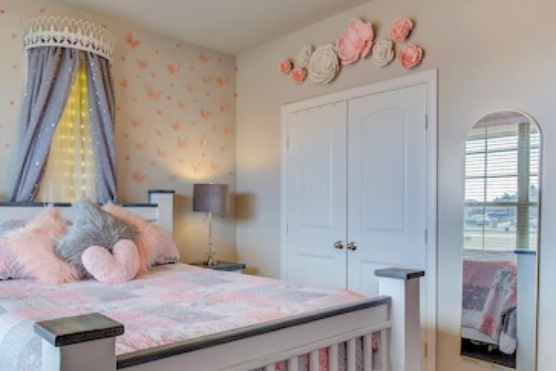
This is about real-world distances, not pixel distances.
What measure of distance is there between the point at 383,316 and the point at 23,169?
8.05ft

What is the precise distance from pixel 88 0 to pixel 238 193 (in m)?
2.15

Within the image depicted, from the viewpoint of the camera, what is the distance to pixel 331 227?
3.71m

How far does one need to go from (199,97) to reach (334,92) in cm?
127

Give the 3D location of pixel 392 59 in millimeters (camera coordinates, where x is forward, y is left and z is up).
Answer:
(3373, -770, 867)

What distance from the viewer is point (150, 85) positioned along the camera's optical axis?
385 cm

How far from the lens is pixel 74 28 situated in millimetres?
3211

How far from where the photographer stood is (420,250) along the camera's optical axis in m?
3.18

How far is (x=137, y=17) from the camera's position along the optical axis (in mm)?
3543

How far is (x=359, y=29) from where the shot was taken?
3519 millimetres

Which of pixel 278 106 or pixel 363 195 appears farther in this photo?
pixel 278 106

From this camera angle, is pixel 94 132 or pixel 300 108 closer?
pixel 94 132

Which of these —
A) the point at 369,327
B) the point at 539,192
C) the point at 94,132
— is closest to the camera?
the point at 369,327

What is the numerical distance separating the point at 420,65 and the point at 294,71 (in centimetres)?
109

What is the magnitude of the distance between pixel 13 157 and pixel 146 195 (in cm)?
112

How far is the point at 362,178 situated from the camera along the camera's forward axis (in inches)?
138

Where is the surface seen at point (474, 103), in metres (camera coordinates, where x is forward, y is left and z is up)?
(3.02, -1.16, 0.49)

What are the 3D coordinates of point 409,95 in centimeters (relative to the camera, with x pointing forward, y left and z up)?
(328, -86, 60)

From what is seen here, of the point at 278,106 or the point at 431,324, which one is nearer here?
the point at 431,324

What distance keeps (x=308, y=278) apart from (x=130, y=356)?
9.24 ft

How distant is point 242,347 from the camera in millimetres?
1446

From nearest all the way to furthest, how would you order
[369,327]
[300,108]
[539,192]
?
[369,327], [539,192], [300,108]

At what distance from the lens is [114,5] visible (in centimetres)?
330
